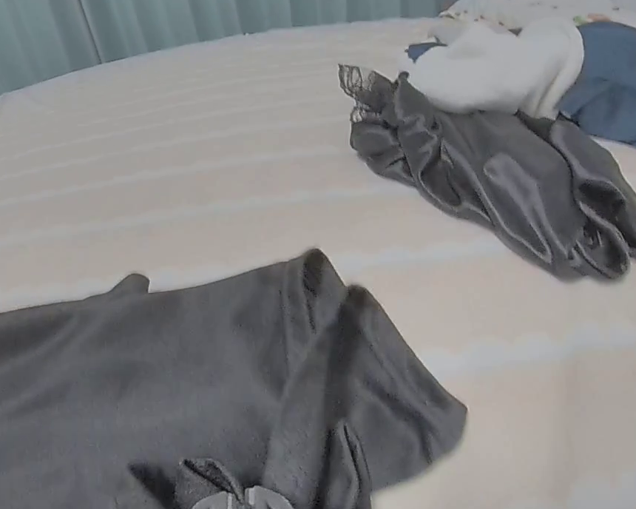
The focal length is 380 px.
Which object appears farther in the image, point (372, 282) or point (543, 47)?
point (543, 47)

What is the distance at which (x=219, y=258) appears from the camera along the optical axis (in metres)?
0.236

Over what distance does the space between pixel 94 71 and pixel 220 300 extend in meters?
1.178

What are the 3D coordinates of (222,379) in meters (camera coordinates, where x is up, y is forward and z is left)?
(-0.049, 0.140, 0.036)

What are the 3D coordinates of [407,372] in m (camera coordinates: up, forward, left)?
(-0.046, 0.149, -0.036)

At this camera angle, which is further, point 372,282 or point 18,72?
point 18,72

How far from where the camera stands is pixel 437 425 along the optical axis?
0.136 metres

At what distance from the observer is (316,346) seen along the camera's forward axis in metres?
0.149

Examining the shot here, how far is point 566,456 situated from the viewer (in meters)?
0.134

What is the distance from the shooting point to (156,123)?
46.6 cm

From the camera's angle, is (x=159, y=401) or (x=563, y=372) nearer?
(x=159, y=401)

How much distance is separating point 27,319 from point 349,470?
0.159m

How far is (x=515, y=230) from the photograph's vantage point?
227 mm

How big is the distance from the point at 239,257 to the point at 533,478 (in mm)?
192

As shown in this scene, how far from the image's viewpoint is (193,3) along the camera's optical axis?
1.276 metres

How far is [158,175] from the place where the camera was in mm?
338

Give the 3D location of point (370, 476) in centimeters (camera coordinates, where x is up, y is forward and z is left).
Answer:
(-7.6, 12.3, -2.1)

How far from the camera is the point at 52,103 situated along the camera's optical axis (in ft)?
2.324

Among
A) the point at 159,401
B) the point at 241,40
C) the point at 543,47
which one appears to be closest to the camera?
the point at 159,401

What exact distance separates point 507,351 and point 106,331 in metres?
0.189

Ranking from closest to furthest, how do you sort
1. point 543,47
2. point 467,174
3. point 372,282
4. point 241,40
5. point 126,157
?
point 372,282, point 467,174, point 543,47, point 126,157, point 241,40

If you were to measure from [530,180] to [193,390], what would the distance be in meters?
0.227

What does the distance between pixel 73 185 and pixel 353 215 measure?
0.944 ft
